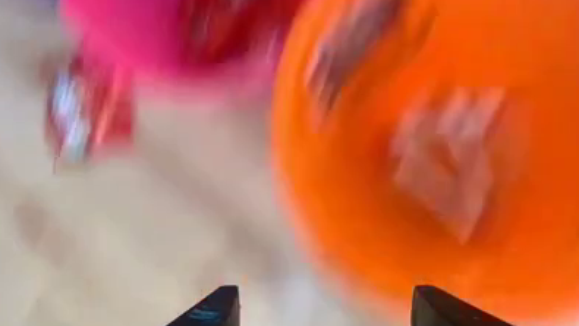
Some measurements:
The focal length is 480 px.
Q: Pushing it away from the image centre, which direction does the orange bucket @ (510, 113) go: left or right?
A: right
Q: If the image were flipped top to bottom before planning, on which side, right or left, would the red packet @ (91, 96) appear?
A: left
